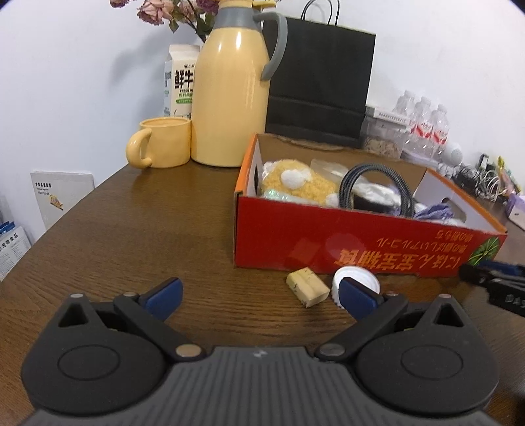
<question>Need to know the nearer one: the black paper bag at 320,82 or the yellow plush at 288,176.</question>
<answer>The yellow plush.</answer>
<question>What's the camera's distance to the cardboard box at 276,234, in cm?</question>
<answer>Approximately 18.9 centimetres.</answer>
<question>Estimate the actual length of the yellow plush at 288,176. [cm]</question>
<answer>Approximately 7.7 centimetres.</answer>
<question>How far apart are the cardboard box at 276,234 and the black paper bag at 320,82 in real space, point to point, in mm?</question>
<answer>Approximately 434 millimetres.</answer>
